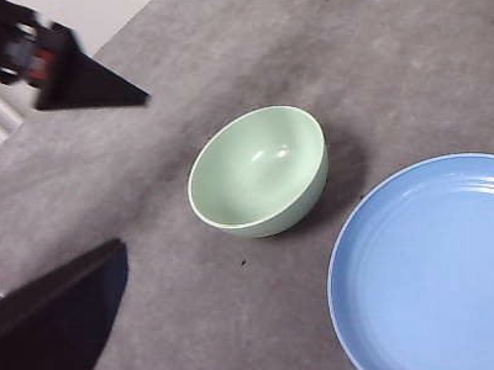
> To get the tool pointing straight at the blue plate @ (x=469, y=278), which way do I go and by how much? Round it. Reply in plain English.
Move the gripper 4 in right and 7 in down.
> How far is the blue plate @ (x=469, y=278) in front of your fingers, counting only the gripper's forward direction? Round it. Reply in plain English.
Around 9 in forward.
